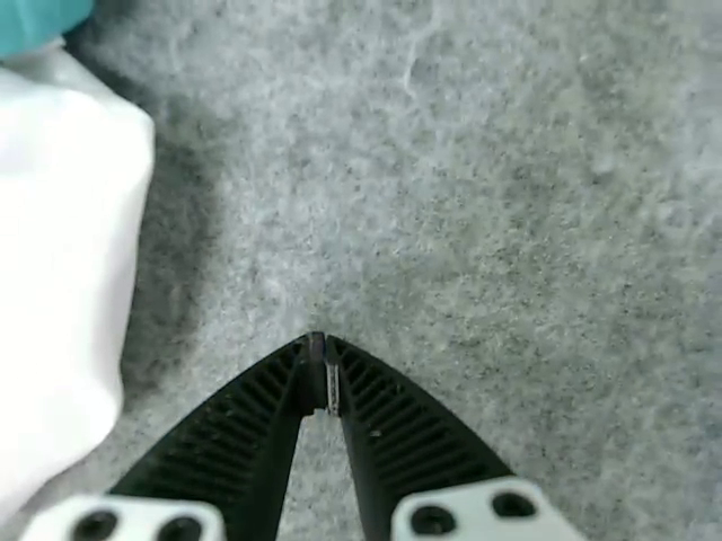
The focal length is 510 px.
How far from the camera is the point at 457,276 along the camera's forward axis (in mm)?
132

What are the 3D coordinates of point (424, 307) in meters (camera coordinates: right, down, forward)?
(0.020, 0.011, 0.133)

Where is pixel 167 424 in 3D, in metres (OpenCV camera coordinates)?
(-0.047, 0.042, 0.133)

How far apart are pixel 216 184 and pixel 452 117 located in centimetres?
6.1

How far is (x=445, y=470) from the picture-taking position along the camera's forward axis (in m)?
0.084

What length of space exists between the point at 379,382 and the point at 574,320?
0.061 meters

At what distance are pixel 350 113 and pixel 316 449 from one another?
0.087 meters

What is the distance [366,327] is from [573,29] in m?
0.089

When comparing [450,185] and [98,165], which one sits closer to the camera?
[98,165]

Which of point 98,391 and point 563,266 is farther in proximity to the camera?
point 563,266

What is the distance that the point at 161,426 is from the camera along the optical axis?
0.437 ft

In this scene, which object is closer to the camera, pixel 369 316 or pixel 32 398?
pixel 32 398

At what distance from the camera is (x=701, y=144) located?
13.2cm

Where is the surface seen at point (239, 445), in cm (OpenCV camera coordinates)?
(-1.9, 3.2, 9.0)

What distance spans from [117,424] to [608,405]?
0.130m

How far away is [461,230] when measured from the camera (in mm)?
131

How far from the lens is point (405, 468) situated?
0.277 feet

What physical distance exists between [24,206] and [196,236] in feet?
0.121

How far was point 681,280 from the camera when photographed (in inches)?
5.34

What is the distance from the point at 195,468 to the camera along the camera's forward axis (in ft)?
0.277

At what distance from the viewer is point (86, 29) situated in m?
0.121
